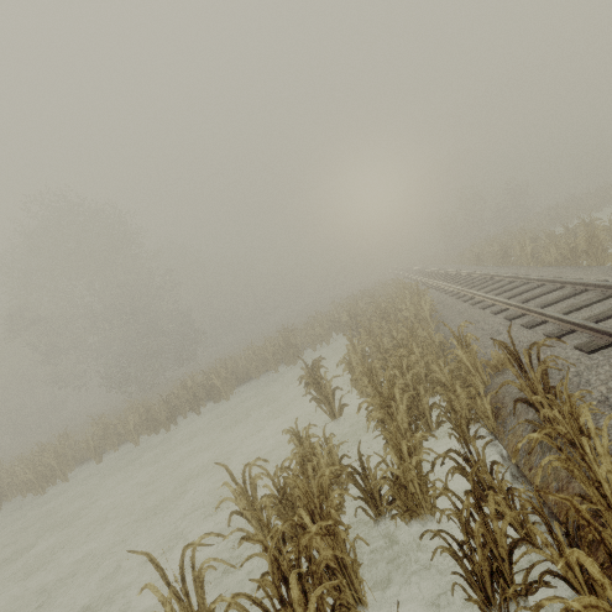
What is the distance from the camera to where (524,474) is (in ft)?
17.0

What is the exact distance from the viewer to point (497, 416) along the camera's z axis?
6605mm

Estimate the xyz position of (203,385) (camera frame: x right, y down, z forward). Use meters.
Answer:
(-5.15, 4.01, 20.40)

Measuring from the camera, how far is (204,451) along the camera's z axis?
13.8 metres

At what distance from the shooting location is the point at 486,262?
2723 centimetres

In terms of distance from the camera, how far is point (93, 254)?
34.7 meters

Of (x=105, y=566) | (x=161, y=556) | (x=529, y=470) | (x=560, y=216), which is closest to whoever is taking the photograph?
(x=529, y=470)

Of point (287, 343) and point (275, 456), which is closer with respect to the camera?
point (275, 456)

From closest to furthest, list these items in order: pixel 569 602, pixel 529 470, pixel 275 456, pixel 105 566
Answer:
pixel 569 602 → pixel 529 470 → pixel 105 566 → pixel 275 456

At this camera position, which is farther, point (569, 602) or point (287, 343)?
point (287, 343)

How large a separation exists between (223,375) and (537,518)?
17.0 meters

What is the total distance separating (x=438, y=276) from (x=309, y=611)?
26.3 meters

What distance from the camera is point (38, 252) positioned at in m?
32.7

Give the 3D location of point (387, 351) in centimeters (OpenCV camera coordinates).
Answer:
(246, 137, 1171)

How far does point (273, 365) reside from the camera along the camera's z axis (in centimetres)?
2163

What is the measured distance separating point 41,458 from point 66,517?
730 cm

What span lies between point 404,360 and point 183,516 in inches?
250

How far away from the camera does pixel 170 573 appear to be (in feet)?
24.3

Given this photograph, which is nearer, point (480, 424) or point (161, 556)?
point (480, 424)

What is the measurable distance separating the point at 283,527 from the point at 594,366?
5.02 m
